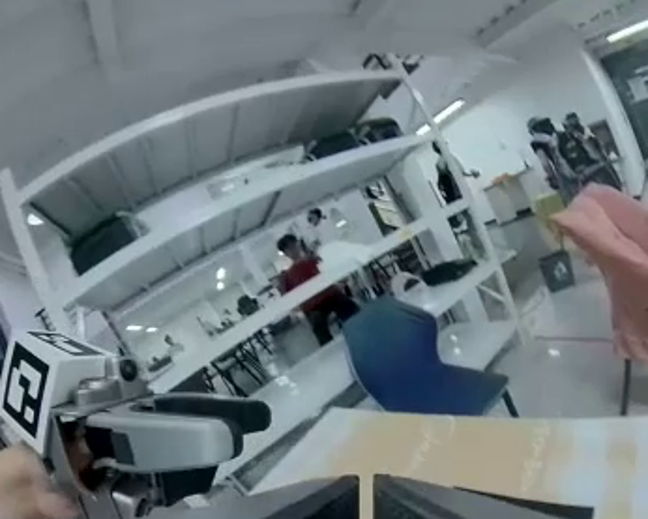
As far as I can tell, the point at (227,265) is 6.91 metres from the camera.
The point at (414,201) appears at a camera distance of 1.99 metres.
In the real scene, the point at (427,96) and the point at (414,201) are separated by 3.82 metres, point to point.
Measured in 3D, the distance from the point at (227,265) to the point at (472,484) is 7.14 metres.
In this image, the depth of the point at (519,278) is roughly 2.57 metres.
